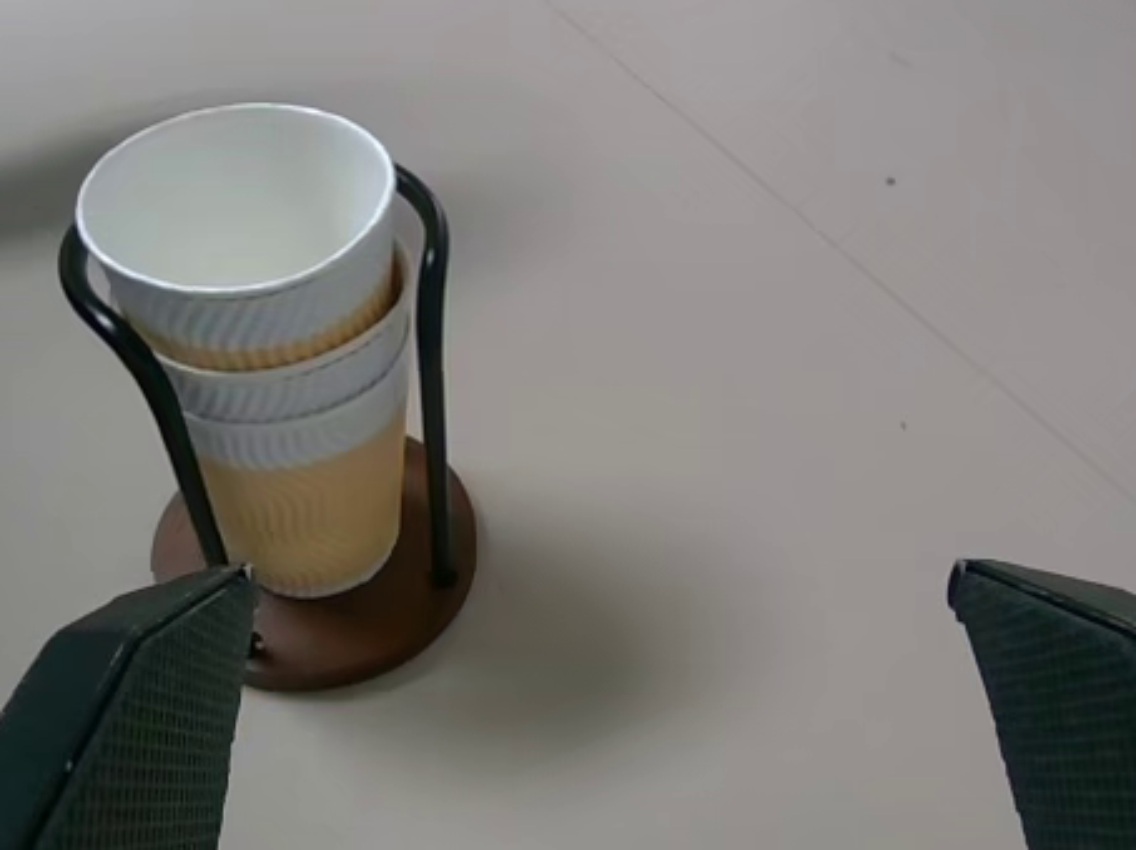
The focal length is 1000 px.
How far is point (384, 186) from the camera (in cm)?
21.8
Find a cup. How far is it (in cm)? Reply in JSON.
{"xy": [231, 221], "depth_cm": 24.7}
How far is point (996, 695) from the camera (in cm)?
9.6
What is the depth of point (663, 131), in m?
0.50
